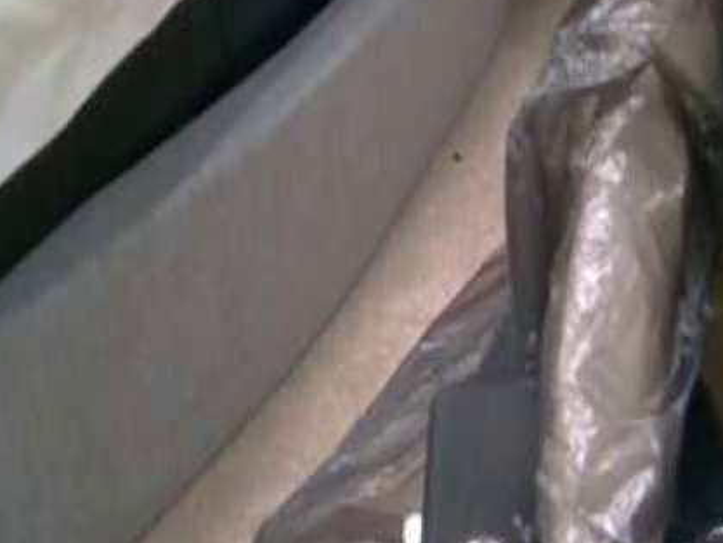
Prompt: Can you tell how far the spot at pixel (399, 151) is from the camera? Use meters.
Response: 0.898

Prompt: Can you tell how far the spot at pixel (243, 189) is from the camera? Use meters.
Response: 0.691

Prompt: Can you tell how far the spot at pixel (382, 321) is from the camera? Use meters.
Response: 0.786

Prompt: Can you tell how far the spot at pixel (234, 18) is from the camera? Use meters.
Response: 0.717

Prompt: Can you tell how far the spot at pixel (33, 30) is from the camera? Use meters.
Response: 0.483

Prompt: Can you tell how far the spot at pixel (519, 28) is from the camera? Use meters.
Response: 1.163

